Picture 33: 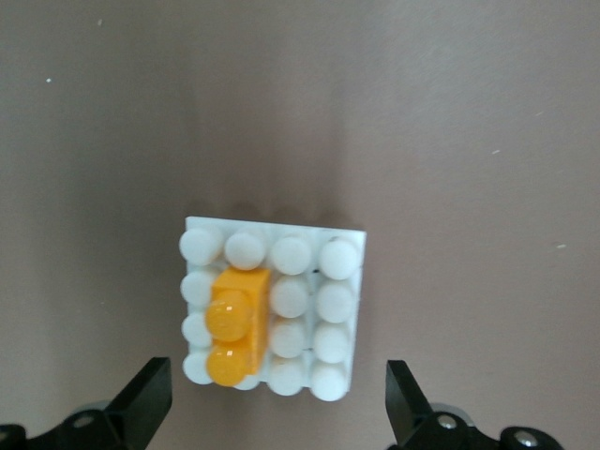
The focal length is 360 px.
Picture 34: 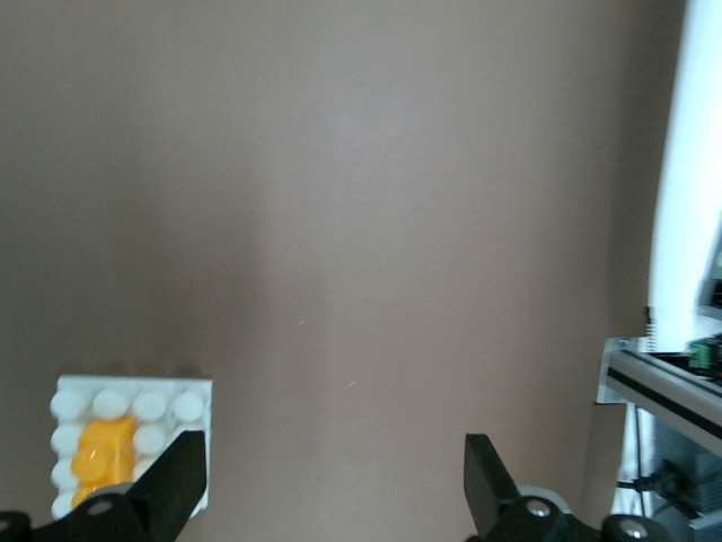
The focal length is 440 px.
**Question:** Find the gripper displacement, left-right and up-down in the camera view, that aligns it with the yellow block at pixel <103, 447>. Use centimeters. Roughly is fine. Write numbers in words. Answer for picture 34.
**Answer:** Twenty centimetres to the left / nine centimetres down

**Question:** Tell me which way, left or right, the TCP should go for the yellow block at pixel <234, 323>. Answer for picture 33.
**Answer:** Left

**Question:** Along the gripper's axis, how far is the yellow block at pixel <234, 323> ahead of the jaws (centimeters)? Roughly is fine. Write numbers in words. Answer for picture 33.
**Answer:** Five centimetres

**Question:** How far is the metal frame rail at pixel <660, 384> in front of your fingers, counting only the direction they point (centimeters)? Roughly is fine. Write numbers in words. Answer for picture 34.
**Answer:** Twenty-two centimetres

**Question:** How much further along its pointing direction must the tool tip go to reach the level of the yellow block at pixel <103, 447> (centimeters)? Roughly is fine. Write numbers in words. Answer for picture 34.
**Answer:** Seventeen centimetres

